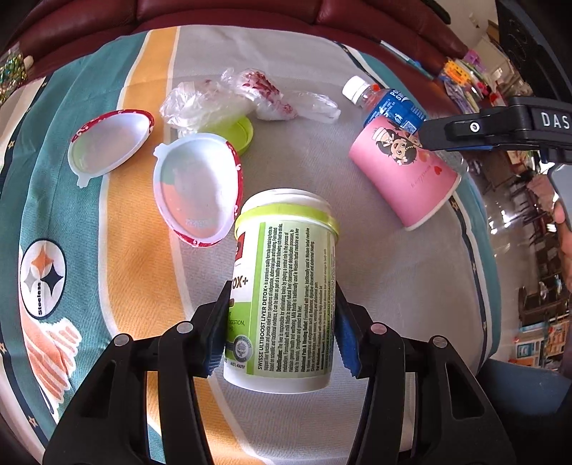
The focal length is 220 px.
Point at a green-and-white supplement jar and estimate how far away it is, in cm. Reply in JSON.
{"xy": [282, 286], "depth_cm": 8.2}
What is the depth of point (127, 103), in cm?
14.8
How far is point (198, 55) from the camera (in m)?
0.198
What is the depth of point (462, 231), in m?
0.217
